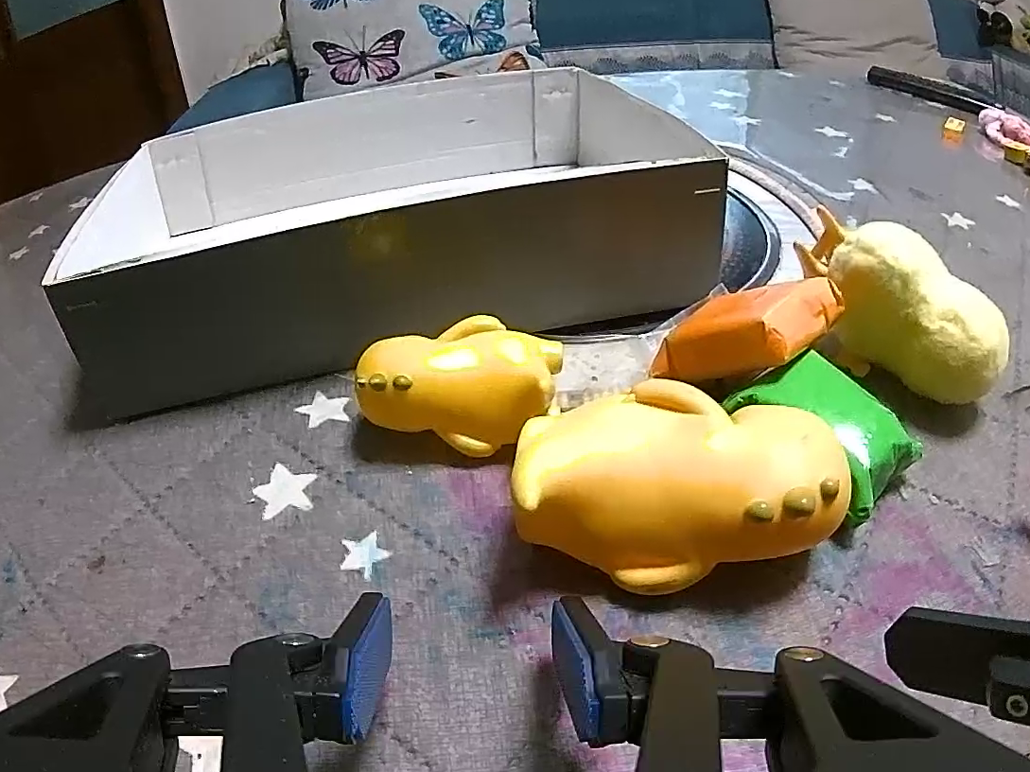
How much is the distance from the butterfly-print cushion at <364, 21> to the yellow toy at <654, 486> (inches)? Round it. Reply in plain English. The direct distance between the butterfly-print cushion at <364, 21> and the yellow toy at <654, 486> works out to 66 inches.
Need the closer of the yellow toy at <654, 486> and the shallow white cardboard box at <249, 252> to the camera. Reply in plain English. Comparing the yellow toy at <654, 486> and the shallow white cardboard box at <249, 252>, the smaller distance from the camera belongs to the yellow toy.
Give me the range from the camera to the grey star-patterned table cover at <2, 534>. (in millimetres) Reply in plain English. In this image, the depth of the grey star-patterned table cover at <2, 534> is roughly 236 millimetres.
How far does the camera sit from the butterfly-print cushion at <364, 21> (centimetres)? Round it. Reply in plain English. The distance between the lens and the butterfly-print cushion at <364, 21> is 146 centimetres.
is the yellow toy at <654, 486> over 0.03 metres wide Yes.
